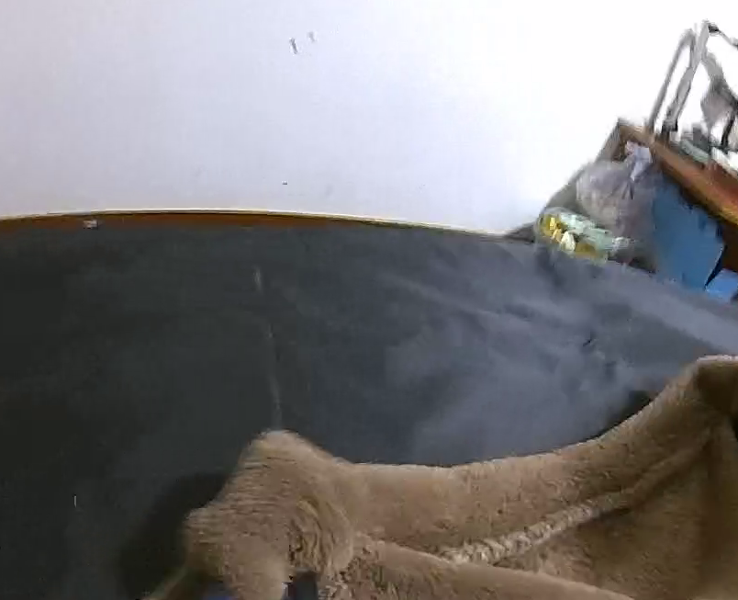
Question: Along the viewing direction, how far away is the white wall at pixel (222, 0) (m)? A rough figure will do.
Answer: 1.08 m.

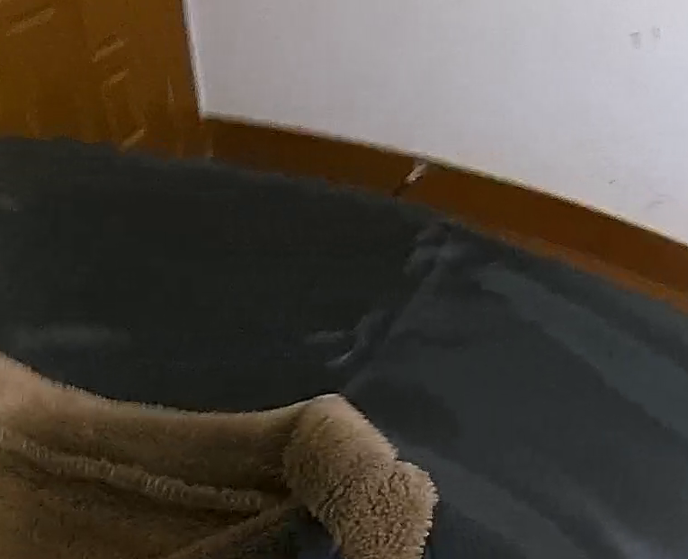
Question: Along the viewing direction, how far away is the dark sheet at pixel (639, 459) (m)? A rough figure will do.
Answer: 0.13 m.

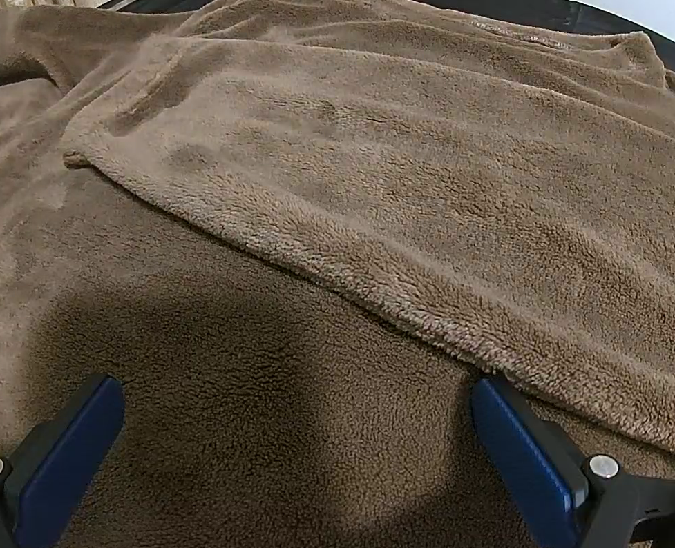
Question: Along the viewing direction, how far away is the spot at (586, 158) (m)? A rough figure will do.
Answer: 0.15 m.

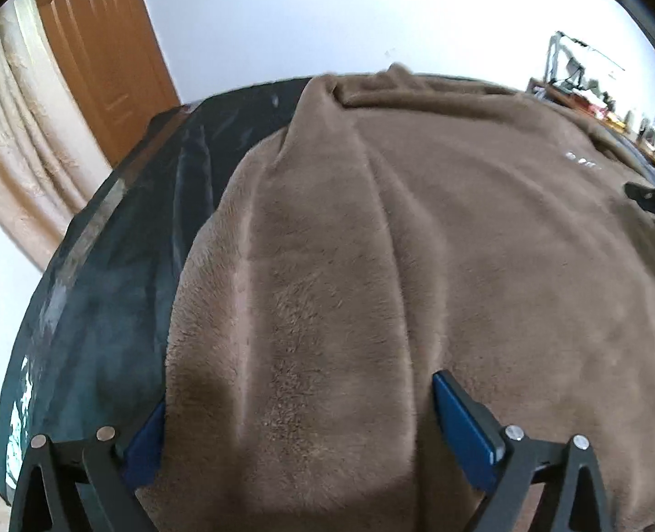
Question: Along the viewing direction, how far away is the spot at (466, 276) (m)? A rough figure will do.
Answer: 0.13 m.

